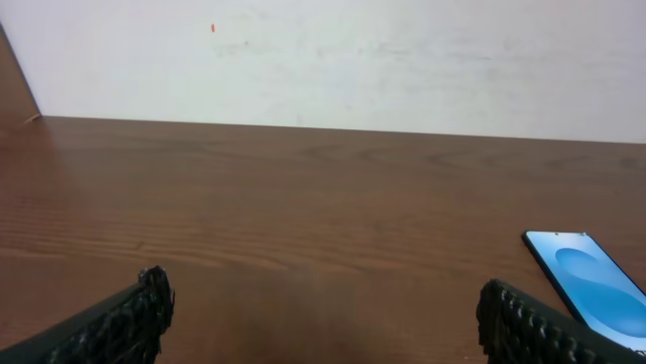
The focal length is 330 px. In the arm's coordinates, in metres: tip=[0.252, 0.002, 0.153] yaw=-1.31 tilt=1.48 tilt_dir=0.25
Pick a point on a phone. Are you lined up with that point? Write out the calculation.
Phone: at (604, 298)
Spot straight below the gripper: below the image
Error right in the image ~ 0.260 m
Error up in the image ~ 0.133 m
Image right, in the arm's axes = (cos(yaw), sin(yaw)) = (cos(-1.31), sin(-1.31)) = (0.258, -0.966)
Image up, in the arm's axes = (-sin(yaw), cos(yaw)) = (0.966, 0.258)
Move = error right * image right + error up * image up = 0.260 * (0.258, -0.966) + 0.133 * (0.966, 0.258) = (0.196, -0.217) m
New position = tip + move = (0.252, 0.002) + (0.196, -0.217) = (0.448, -0.215) m
Length of the move = sqrt(0.196**2 + (-0.217)**2) = 0.292 m
Lined up (within 0.02 m)? 0.292 >= 0.02, so no
